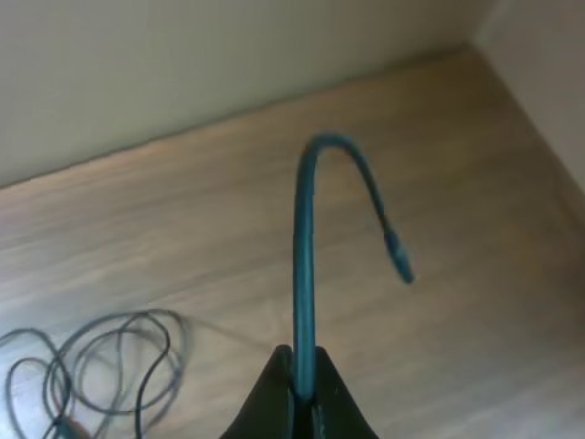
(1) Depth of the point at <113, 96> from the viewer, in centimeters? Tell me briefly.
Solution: About 51.9 centimeters.
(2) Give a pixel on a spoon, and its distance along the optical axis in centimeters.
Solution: I can't answer that: there isn't a spoon in the photo.
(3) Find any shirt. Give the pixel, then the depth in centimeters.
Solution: I'd need a view that shows the shirt, and this one doesn't.
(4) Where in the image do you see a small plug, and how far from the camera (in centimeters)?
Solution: <400, 265>, 52.9 centimeters
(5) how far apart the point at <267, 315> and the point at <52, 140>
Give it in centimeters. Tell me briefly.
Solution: About 37.7 centimeters, straight-line.
